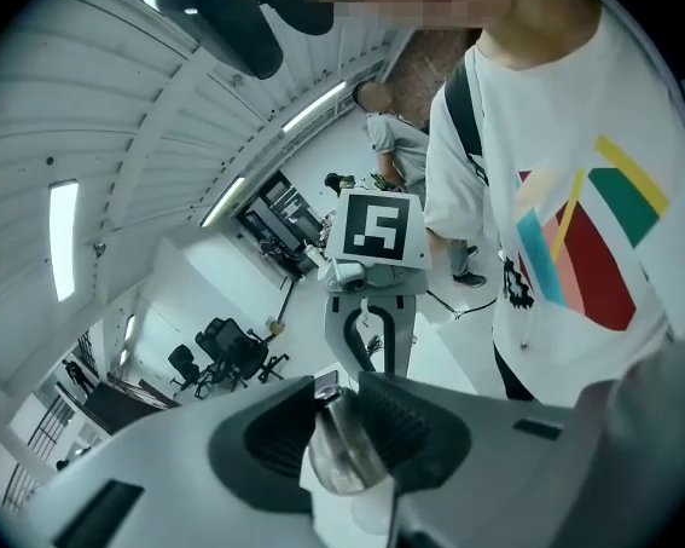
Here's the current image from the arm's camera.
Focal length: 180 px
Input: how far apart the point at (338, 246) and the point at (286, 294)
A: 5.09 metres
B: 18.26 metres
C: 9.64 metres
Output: A
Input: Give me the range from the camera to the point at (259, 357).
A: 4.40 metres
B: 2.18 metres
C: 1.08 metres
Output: B
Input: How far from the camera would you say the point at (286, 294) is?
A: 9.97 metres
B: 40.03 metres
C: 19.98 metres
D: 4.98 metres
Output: D
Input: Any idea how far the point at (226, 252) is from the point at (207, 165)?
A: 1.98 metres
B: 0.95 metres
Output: A
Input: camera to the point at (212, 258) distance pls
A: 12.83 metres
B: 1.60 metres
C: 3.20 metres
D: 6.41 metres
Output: C
